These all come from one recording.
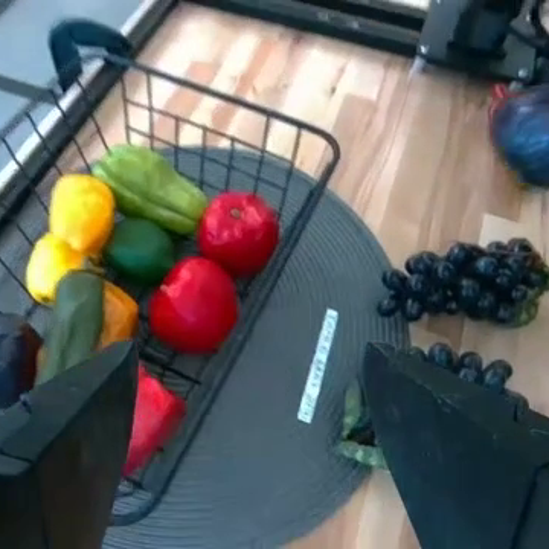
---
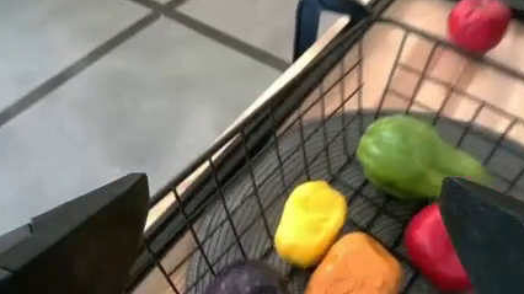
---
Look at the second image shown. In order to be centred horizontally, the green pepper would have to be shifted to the left.
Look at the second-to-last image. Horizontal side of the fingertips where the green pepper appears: left
